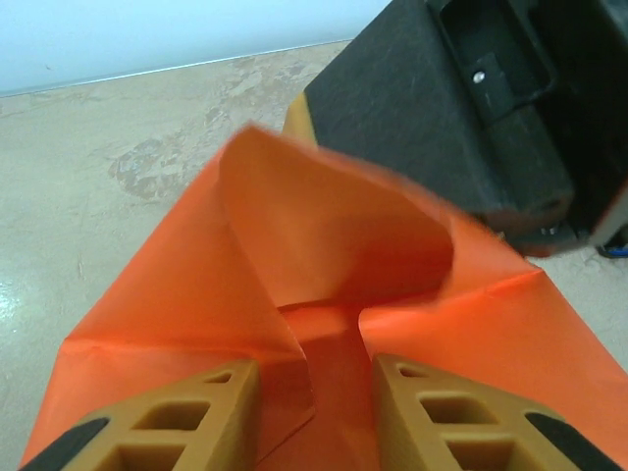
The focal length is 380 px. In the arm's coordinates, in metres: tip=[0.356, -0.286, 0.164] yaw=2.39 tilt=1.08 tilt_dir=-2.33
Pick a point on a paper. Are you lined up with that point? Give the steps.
Paper: pixel (324, 225)
Going straight down, the gripper lands at: (303, 449)
Gap right in the image ≈ 0.002 m
Gap up in the image ≈ 0.024 m
Image right, in the arm's axes = (cos(yaw), sin(yaw)) = (cos(2.39), sin(2.39)) = (-0.731, 0.683)
Image up, in the arm's axes = (-sin(yaw), cos(yaw)) = (-0.683, -0.731)
Move = gap right × image right + gap up × image up = 0.002 × (-0.731, 0.683) + 0.024 × (-0.683, -0.731) = (-0.018, -0.016) m
Goal = tip + move = (0.356, -0.286) + (-0.018, -0.016) = (0.338, -0.302) m
Length of the move = √((-0.018)² + (-0.016)²) = 0.024 m
Lined up (within 0.02 m)? 0.024 ≥ 0.02, so no
